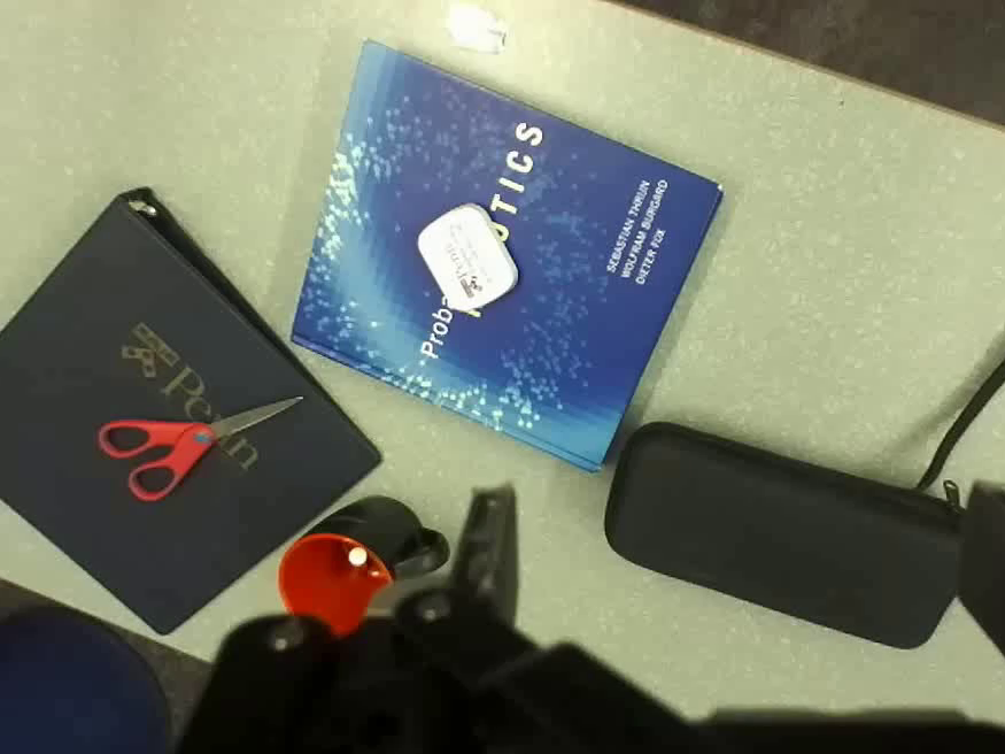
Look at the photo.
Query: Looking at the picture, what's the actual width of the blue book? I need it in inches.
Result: 9.3
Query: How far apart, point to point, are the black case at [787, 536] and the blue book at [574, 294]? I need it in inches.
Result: 8.2
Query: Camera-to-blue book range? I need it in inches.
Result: 21.3
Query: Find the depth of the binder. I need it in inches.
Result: 27.6
